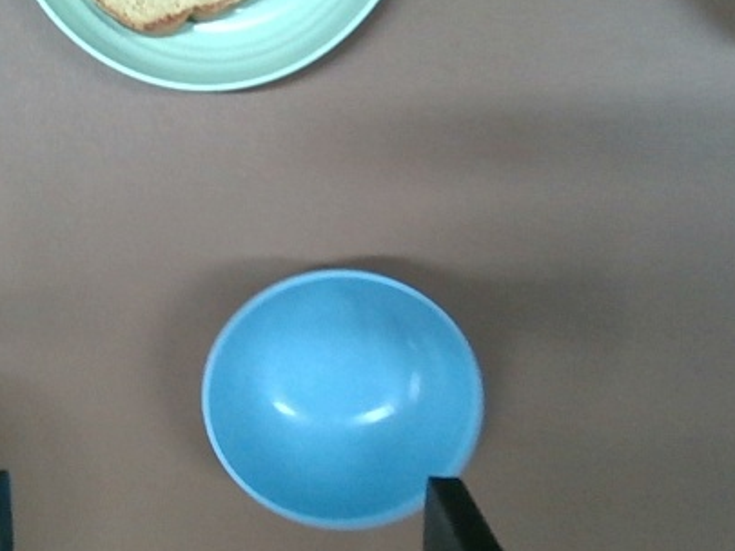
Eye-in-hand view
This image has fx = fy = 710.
Distance from the fingertips to the blue bowl at x=343, y=390: 9 inches.
